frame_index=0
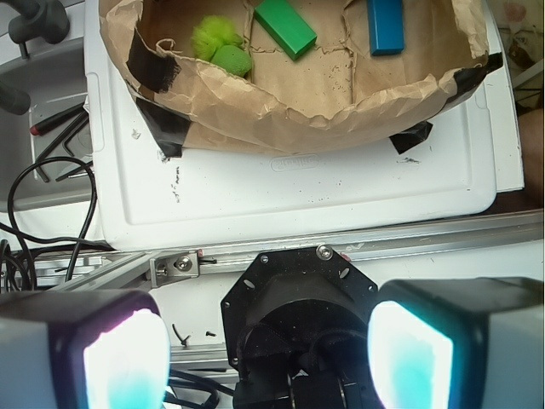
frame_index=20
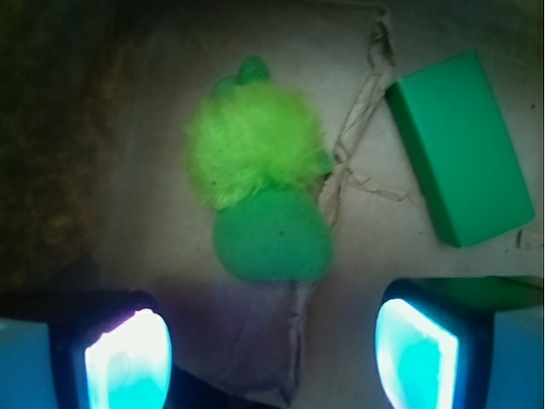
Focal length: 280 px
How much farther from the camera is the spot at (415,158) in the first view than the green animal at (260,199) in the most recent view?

18.7 centimeters

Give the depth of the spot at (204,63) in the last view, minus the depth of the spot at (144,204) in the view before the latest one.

-17.2 centimeters

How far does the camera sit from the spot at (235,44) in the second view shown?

approx. 11.3 centimeters

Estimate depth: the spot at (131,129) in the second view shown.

approx. 11.7 centimeters

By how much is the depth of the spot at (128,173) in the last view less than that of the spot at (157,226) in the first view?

16.5 centimeters

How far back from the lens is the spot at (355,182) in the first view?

approx. 27.9 centimeters

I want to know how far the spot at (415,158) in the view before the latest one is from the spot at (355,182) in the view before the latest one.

approx. 6.6 centimeters

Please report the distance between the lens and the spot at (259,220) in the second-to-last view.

approx. 27.9 centimeters

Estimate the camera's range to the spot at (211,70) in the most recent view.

approx. 11.4 centimeters

